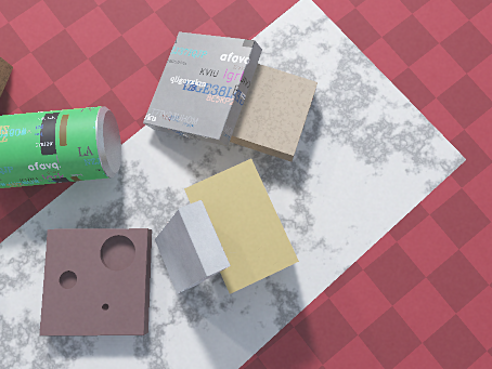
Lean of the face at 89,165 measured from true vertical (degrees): 40
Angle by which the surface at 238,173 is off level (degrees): 0
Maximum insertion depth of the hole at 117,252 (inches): 0.3
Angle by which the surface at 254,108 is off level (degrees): 0
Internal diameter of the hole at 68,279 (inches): 0.6
